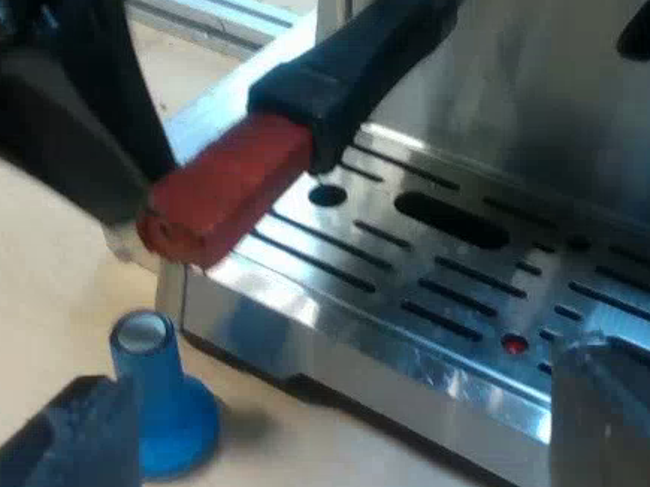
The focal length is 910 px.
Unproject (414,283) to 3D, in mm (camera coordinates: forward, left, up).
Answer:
(388, -38, -17)

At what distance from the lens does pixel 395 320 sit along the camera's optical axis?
373 millimetres

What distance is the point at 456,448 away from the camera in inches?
14.40

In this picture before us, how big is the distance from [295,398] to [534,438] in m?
0.12

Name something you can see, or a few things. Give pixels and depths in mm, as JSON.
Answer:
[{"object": "blue tamper", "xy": [157, 392], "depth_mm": 359}]

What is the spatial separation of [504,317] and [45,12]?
0.23 metres

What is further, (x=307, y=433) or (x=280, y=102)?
(x=307, y=433)

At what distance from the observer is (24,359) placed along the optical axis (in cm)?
43.0

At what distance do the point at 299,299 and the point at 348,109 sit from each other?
15.0 cm

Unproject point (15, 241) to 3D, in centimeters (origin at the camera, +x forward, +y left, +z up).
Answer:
(48.8, 16.4, 0.1)

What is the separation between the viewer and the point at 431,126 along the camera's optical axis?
444mm

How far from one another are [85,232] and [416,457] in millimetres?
219

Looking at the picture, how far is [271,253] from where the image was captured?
1.315 ft

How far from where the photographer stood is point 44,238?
48.9 centimetres

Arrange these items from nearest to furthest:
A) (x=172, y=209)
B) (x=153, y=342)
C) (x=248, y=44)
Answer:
(x=172, y=209)
(x=153, y=342)
(x=248, y=44)

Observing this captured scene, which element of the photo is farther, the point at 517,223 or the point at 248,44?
the point at 248,44

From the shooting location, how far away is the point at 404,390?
1.190 feet

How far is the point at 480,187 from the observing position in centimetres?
43.1
